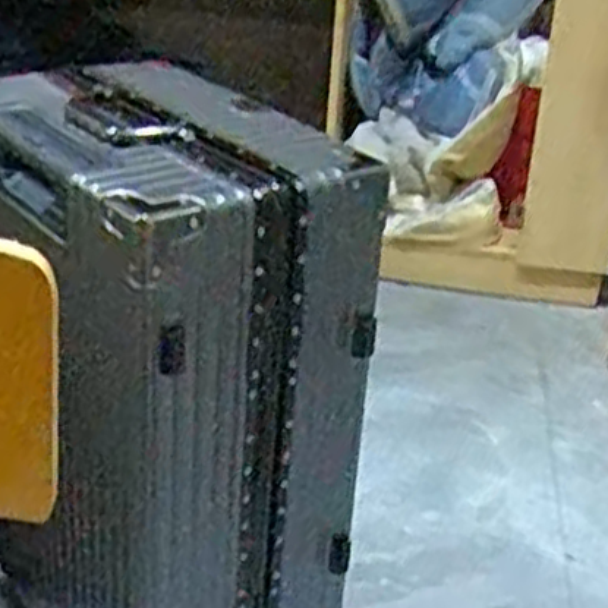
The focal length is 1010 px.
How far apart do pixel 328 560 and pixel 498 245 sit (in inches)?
43.76

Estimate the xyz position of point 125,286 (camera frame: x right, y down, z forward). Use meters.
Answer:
(-0.140, -0.014, 0.788)

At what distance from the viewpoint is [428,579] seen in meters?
1.311

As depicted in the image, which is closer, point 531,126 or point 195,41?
point 531,126

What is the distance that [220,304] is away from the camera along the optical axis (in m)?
0.775

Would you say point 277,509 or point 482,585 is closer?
point 277,509

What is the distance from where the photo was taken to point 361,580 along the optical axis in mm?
1293

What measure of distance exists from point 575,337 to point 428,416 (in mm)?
345

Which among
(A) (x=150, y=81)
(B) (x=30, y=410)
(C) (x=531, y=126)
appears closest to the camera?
(B) (x=30, y=410)

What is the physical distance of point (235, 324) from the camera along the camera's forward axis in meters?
0.794

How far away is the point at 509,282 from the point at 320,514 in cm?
107.7

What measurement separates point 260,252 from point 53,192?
19.7cm

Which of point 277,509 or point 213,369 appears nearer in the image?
point 213,369

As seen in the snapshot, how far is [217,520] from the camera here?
906mm

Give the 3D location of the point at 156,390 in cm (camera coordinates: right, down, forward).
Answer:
(-12.3, 7.2, 83.7)

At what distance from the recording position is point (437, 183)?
197.5 centimetres

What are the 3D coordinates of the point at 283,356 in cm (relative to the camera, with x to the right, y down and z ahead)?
(-1.8, 4.5, 86.2)

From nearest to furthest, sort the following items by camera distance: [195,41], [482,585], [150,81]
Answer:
[150,81], [482,585], [195,41]

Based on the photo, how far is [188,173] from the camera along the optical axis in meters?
0.810

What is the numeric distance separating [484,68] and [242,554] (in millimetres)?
1223

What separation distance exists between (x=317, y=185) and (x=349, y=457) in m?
0.303

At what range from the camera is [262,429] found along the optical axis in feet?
2.908

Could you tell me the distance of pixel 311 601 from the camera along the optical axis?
1044 millimetres
